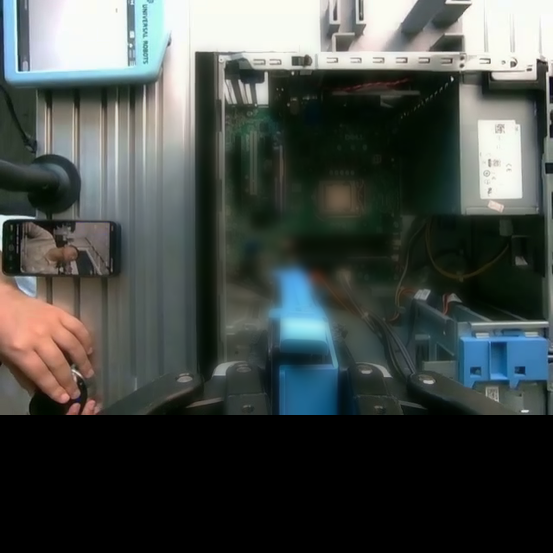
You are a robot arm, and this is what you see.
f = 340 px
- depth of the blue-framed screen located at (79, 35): 18.0 in.
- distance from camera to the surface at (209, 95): 12.5 in.
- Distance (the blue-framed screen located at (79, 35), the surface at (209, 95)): 11.1 in.
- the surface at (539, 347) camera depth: 12.7 in.
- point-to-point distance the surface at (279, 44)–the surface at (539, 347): 18.7 in.
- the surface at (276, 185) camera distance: 15.9 in.
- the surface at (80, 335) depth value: 18.5 in.
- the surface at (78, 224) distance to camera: 18.5 in.
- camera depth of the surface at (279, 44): 19.2 in.
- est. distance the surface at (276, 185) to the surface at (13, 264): 15.3 in.
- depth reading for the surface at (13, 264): 18.6 in.
